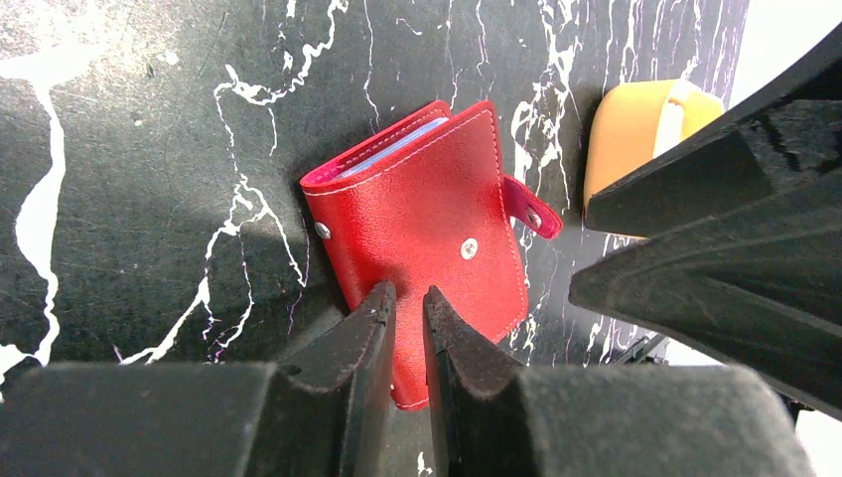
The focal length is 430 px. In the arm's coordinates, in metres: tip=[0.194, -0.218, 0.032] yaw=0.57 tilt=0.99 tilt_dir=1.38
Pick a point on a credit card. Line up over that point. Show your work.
Credit card: at (363, 166)
Where the gripper would land: (401, 292)
Offset right in the picture: about -0.010 m
Offset up in the picture: about 0.043 m
Picture right, in the arm's axes = (cos(yaw), sin(yaw)) = (cos(0.57), sin(0.57)) = (0.842, 0.540)
Picture up, in the arm's axes = (-sin(yaw), cos(yaw)) = (-0.540, 0.842)
Move = offset right * picture right + offset up * picture up = -0.010 * (0.842, 0.540) + 0.043 * (-0.540, 0.842) = (-0.032, 0.031) m
Target = tip + move = (0.194, -0.218) + (-0.032, 0.031) = (0.162, -0.187) m
Length of the move = sqrt((-0.032)^2 + 0.031^2) = 0.045 m
Lined up before the move (within 0.02 m)? 0.045 >= 0.02, so no
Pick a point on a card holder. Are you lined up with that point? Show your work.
Card holder: at (413, 214)
Where the gripper would land: (401, 292)
Offset right in the picture: about 0.003 m
Offset up in the picture: about 0.028 m
Picture right, in the arm's axes = (cos(yaw), sin(yaw)) = (cos(0.57), sin(0.57)) = (0.842, 0.540)
Picture up, in the arm's axes = (-sin(yaw), cos(yaw)) = (-0.540, 0.842)
Move = offset right * picture right + offset up * picture up = 0.003 * (0.842, 0.540) + 0.028 * (-0.540, 0.842) = (-0.013, 0.025) m
Target = tip + move = (0.194, -0.218) + (-0.013, 0.025) = (0.181, -0.193) m
Length of the move = sqrt((-0.013)^2 + 0.025^2) = 0.028 m
Lined up (within 0.02 m)? 0.028 >= 0.02, so no
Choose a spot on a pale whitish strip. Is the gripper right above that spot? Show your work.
Pale whitish strip: at (51, 67)
Where the gripper would land: (401, 292)
Offset right in the picture: about -0.085 m
Offset up in the picture: about 0.066 m
Picture right, in the arm's axes = (cos(yaw), sin(yaw)) = (cos(0.57), sin(0.57)) = (0.842, 0.540)
Picture up, in the arm's axes = (-sin(yaw), cos(yaw)) = (-0.540, 0.842)
Move = offset right * picture right + offset up * picture up = -0.085 * (0.842, 0.540) + 0.066 * (-0.540, 0.842) = (-0.107, 0.010) m
Target = tip + move = (0.194, -0.218) + (-0.107, 0.010) = (0.087, -0.208) m
Length of the move = sqrt((-0.107)^2 + 0.010^2) = 0.107 m
Lined up (within 0.02 m)? 0.107 >= 0.02, so no
